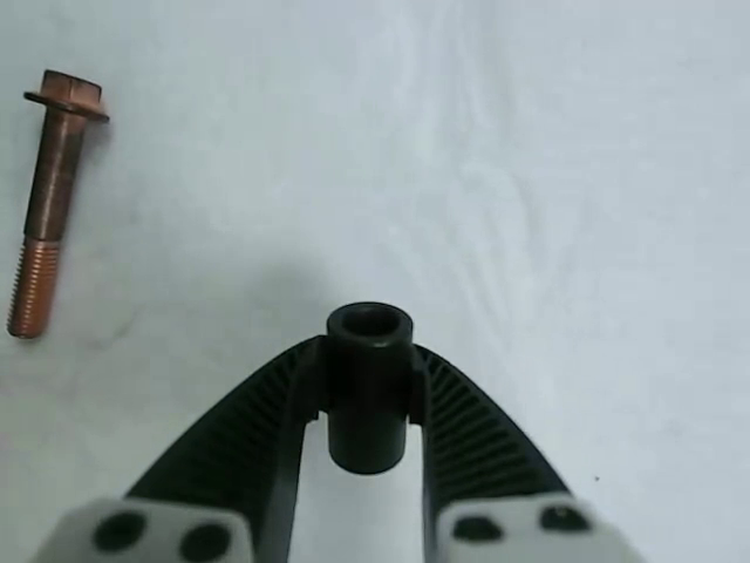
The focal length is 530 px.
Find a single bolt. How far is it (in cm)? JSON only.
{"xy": [52, 198], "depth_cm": 14.3}
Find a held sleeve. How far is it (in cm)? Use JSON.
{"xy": [370, 406], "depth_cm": 12.1}
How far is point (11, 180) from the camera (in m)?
0.153
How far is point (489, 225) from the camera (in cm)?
15.0
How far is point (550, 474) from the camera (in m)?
0.087
